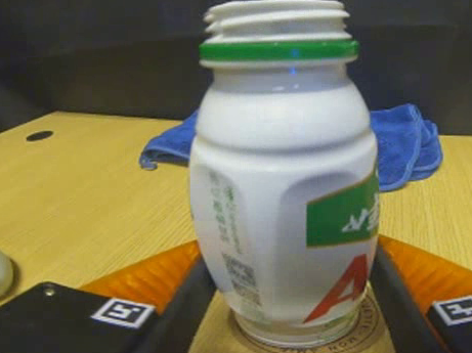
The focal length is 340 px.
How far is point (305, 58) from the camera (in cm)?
7.9
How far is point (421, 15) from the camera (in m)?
0.37
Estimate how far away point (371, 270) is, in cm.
12.2
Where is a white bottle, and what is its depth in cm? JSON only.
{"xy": [282, 157], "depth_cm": 8.2}
